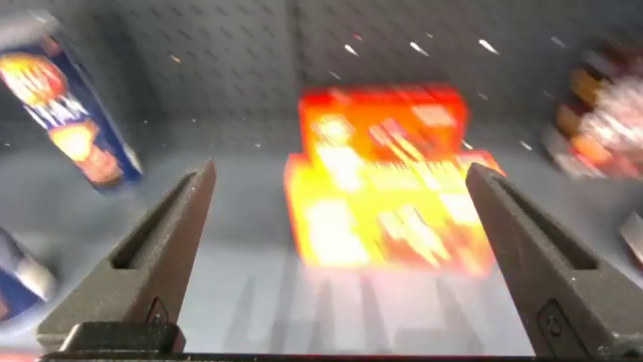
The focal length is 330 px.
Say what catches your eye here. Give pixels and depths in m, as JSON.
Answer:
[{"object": "chip can", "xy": [65, 116], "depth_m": 0.325}]

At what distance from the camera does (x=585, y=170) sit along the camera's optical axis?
0.36 meters

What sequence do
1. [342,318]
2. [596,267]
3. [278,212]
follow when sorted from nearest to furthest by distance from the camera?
1. [596,267]
2. [342,318]
3. [278,212]

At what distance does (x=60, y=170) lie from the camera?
0.46m

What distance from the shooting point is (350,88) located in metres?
0.35

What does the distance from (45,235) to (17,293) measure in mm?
107

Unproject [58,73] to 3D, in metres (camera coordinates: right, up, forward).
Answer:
(-0.243, 0.101, 0.302)

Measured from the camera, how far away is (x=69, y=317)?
62mm

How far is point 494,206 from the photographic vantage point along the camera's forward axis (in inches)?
3.94

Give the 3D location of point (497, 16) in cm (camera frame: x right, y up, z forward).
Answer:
(16.0, 14.9, 28.9)

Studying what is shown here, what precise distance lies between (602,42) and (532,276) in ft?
1.08

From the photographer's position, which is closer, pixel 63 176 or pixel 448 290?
pixel 448 290

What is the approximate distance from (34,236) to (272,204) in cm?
27.7

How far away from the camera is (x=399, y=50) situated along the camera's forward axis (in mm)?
318

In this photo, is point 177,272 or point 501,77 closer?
point 177,272

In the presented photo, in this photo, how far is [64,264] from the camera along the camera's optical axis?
34.1 centimetres

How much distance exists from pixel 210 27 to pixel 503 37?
0.926 feet

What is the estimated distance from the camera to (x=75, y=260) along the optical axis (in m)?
0.34
